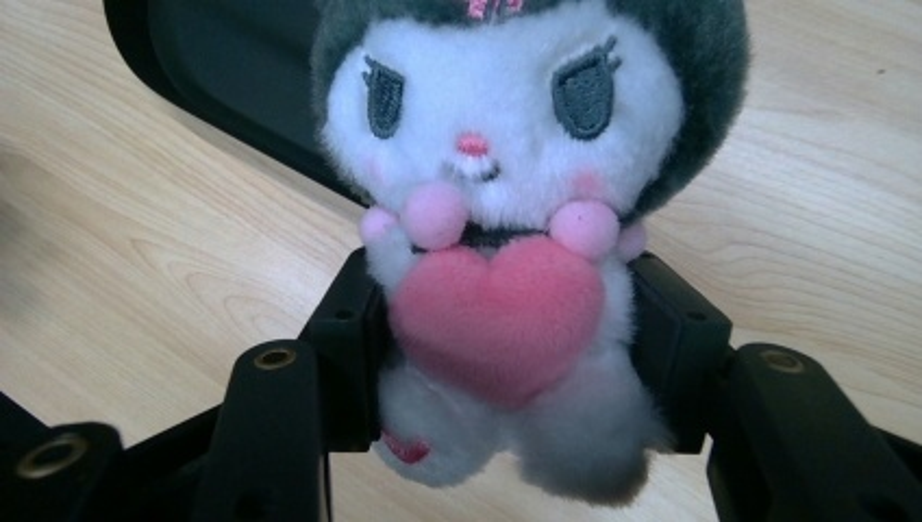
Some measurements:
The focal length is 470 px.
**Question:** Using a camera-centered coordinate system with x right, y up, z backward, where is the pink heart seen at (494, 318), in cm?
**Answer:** 0.5, -0.9, -7.4

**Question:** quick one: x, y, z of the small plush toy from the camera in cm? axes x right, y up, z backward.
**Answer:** 0.9, 2.1, -7.0

